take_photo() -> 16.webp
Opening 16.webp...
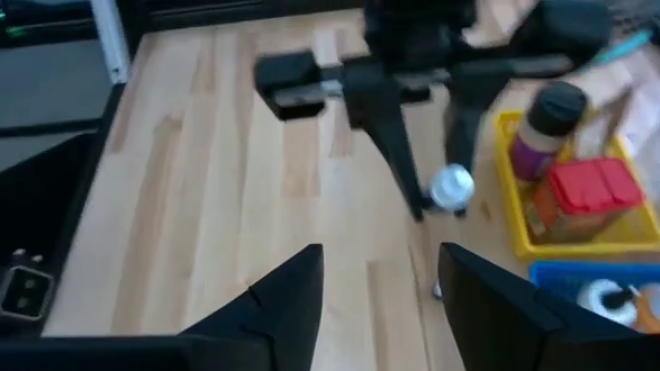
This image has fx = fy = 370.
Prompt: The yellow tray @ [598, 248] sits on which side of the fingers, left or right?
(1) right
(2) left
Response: 1

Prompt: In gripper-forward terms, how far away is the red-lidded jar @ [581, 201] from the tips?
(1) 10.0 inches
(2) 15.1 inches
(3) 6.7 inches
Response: 3

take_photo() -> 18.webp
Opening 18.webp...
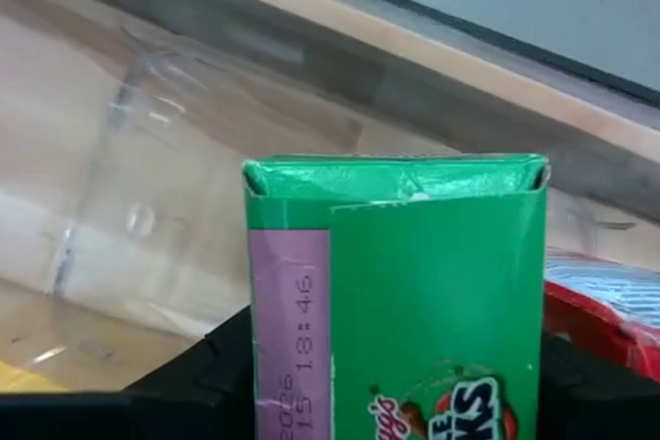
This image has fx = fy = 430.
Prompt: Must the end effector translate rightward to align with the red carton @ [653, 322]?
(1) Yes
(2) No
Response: 1

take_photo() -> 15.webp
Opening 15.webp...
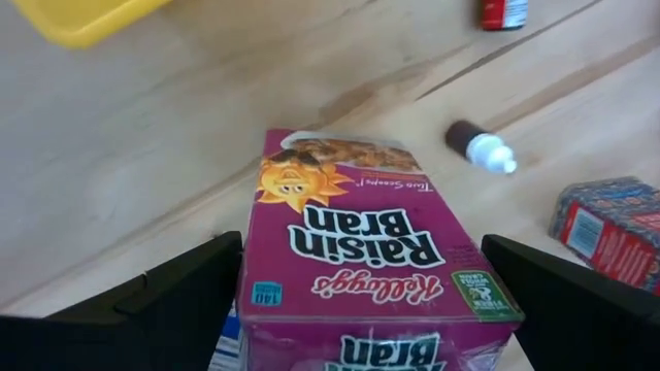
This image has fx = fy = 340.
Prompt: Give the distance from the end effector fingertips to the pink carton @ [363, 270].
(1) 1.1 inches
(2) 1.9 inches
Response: 1

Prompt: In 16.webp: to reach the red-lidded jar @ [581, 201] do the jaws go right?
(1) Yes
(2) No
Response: 1

